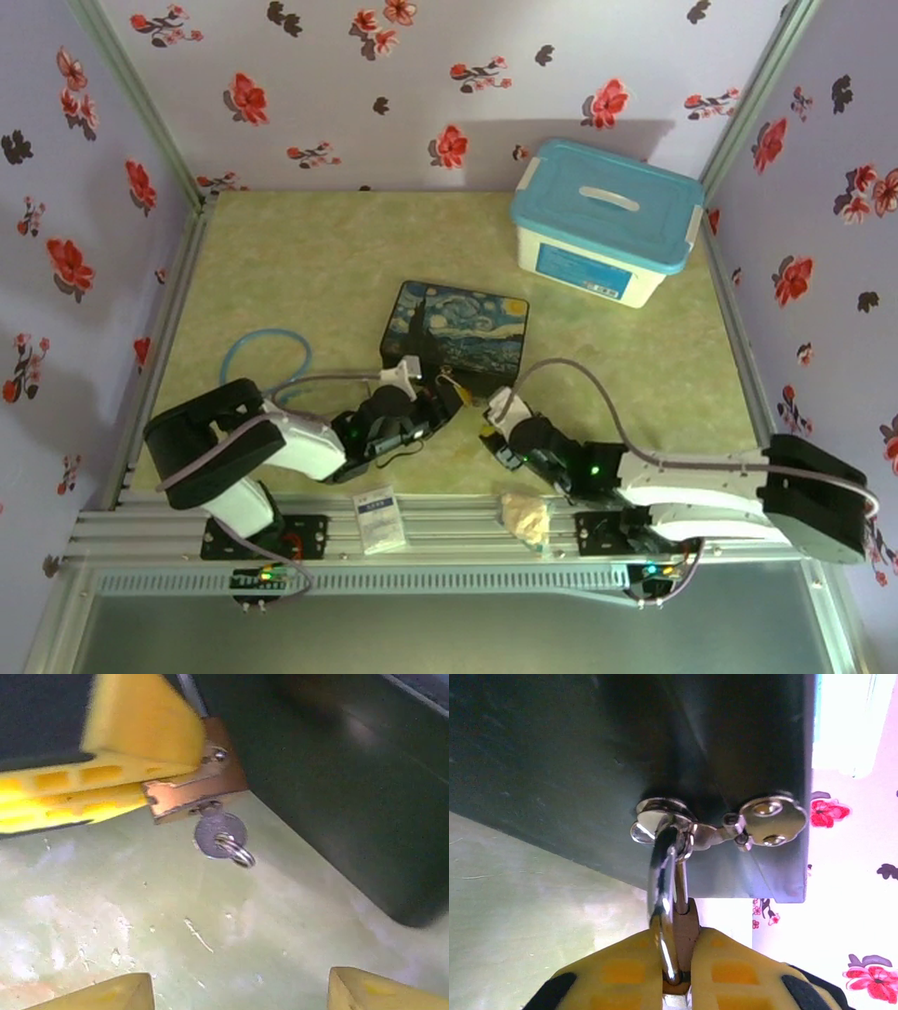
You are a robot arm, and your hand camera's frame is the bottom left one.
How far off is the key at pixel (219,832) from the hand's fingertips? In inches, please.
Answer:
about 1.7in
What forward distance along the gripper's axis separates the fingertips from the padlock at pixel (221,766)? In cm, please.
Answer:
about 4.9cm
